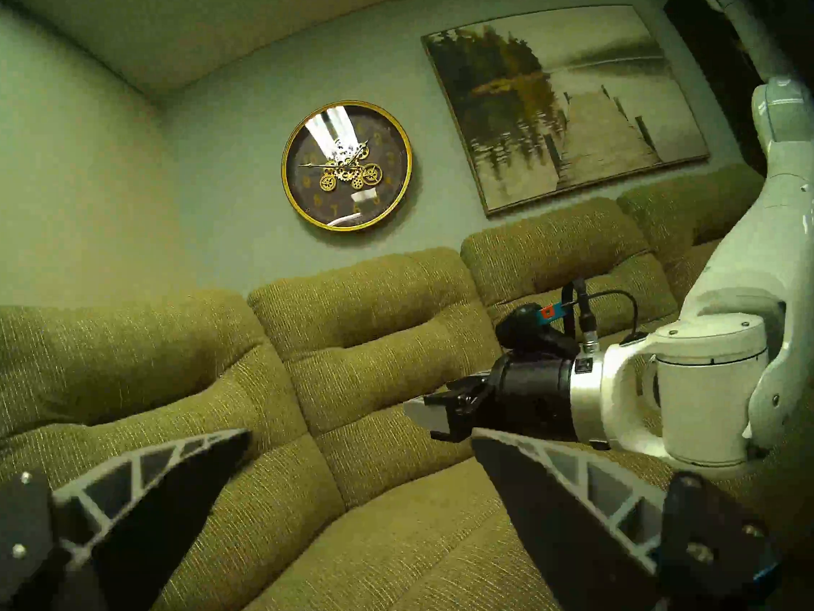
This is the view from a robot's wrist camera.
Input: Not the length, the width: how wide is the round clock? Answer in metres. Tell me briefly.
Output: Roughly 0.59 metres.
